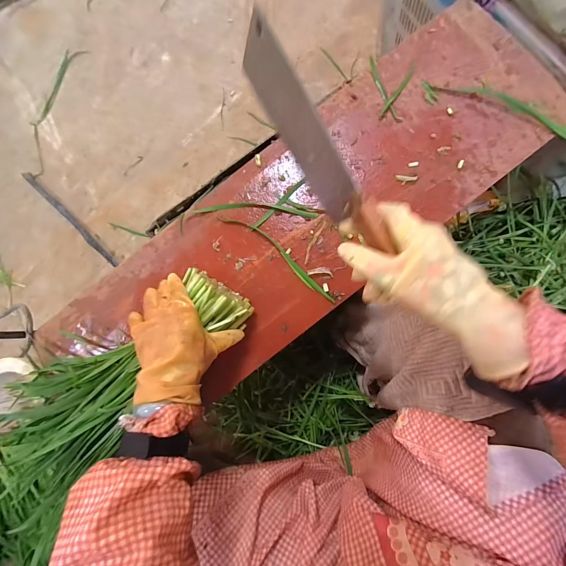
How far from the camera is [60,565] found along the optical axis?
0.235m

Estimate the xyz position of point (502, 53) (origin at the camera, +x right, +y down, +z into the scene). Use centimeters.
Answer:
(34.7, -35.9, 46.7)

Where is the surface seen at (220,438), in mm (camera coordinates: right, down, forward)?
(-162, 412, 783)

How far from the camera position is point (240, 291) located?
477mm

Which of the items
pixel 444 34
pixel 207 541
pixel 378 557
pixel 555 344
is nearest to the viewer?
pixel 555 344

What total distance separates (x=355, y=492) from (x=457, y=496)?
12.4 cm

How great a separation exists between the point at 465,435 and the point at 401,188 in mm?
348

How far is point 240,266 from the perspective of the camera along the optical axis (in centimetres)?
48.0

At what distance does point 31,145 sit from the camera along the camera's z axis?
104.2 cm

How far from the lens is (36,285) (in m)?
0.985

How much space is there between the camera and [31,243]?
986mm

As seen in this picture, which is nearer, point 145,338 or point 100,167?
point 145,338

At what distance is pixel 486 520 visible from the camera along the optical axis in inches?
11.61

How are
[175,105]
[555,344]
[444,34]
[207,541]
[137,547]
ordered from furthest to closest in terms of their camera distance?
[175,105]
[444,34]
[207,541]
[137,547]
[555,344]

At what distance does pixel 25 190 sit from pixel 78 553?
1.135m

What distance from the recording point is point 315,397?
63.4cm

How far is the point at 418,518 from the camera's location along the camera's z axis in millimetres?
342

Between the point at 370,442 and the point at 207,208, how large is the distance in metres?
0.507

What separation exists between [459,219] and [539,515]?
1.572ft

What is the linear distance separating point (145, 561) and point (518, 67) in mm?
765

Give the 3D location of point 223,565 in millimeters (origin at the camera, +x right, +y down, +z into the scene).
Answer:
(-71, 348, 359)

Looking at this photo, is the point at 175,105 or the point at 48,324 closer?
the point at 48,324

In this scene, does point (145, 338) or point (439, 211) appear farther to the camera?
point (439, 211)
